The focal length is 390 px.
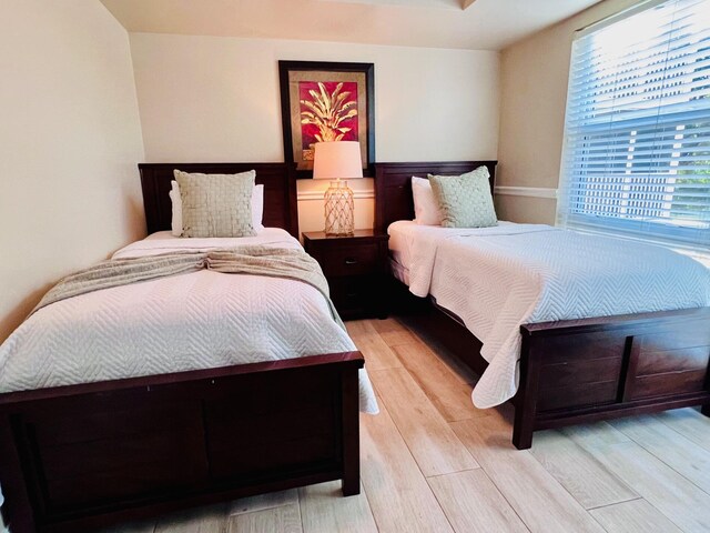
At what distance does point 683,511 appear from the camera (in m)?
1.29

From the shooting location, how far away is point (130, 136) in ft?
8.79

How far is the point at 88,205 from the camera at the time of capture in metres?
2.01

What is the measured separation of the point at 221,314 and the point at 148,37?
8.58 ft

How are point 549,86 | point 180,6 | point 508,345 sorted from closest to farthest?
point 508,345 < point 180,6 < point 549,86

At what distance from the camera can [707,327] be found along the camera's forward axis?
1682mm

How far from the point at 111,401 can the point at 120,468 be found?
24cm

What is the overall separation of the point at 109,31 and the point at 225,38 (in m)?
0.78

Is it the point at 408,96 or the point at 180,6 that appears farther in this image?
the point at 408,96

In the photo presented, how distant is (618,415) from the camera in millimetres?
1684

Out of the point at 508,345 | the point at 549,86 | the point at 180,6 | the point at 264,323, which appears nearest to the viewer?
the point at 264,323

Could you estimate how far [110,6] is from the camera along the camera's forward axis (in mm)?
2383

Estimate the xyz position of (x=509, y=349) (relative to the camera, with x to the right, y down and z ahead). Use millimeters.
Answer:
(620, 331, 1547)

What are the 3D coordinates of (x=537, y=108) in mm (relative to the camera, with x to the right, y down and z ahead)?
(1434, -1243, 3033)

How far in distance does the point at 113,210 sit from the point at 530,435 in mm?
2563

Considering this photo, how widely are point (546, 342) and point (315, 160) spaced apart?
2.08 metres

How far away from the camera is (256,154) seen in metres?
3.13

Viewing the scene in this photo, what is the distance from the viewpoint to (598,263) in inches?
65.0

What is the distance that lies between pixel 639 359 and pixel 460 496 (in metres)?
0.97

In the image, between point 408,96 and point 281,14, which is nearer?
point 281,14

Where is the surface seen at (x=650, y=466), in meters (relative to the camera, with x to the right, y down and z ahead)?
(1.15, 0.78, 1.50)

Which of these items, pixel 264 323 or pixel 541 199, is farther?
pixel 541 199

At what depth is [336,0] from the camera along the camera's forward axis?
239cm
